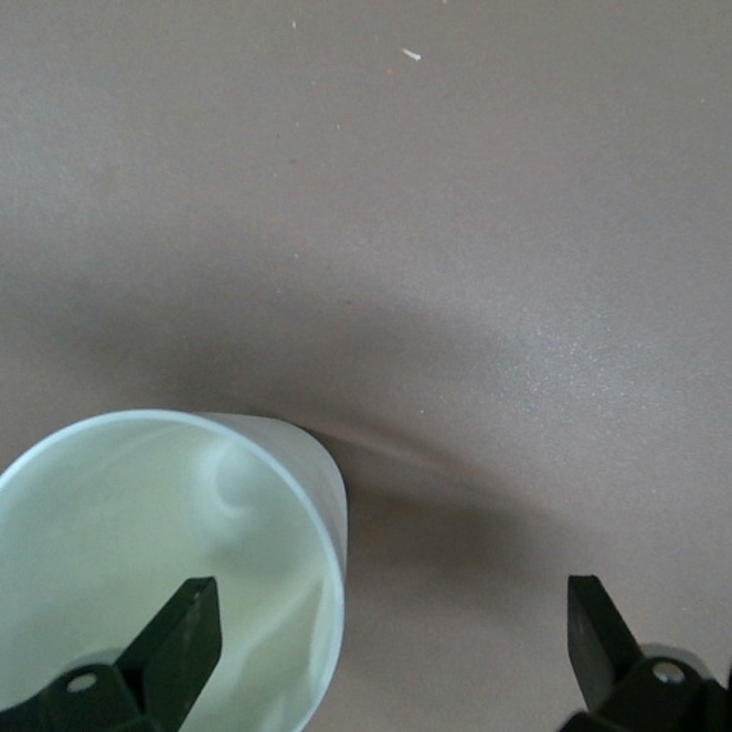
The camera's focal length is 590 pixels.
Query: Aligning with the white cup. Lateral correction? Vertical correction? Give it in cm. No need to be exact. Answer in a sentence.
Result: You point straight at the white cup after moving 7 cm to the left and 2 cm up.
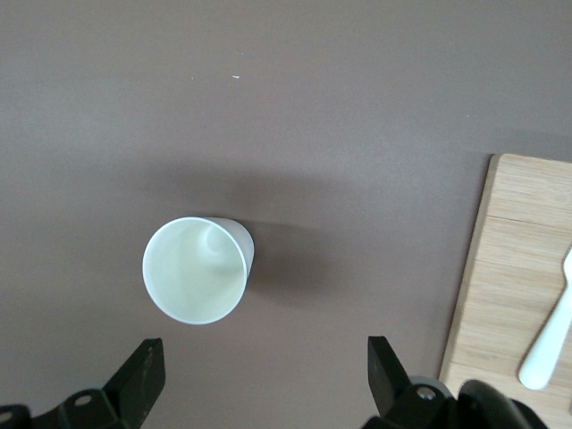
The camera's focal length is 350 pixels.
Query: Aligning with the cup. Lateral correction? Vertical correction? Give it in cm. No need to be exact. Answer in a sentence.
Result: You point straight at the cup after moving 7 cm to the left and 0 cm up.
